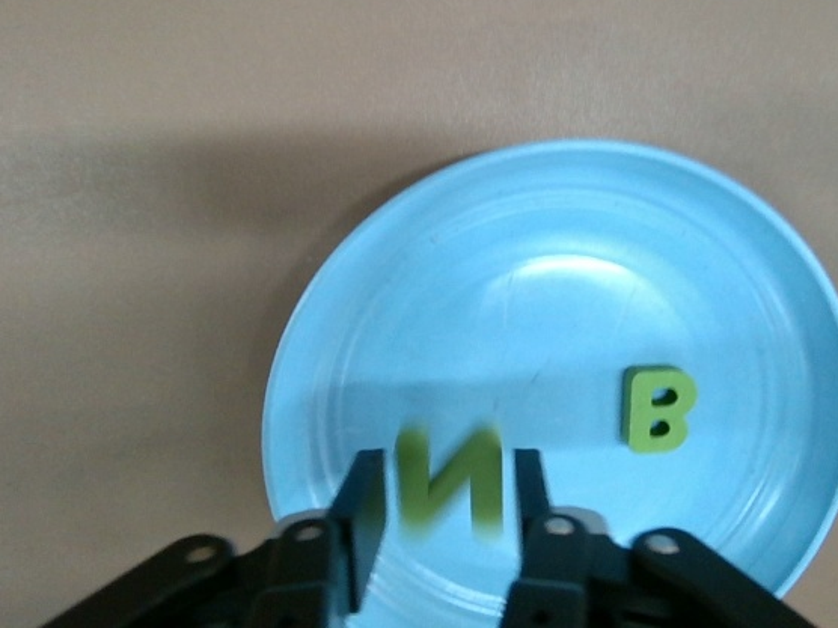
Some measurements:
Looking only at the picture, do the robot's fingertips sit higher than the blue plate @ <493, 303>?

no

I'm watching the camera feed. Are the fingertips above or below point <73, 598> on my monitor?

above

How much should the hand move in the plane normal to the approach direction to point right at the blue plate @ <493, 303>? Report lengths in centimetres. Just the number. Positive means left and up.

[-1.4, 4.4]

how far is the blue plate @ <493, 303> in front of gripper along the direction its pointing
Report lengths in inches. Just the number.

1.5

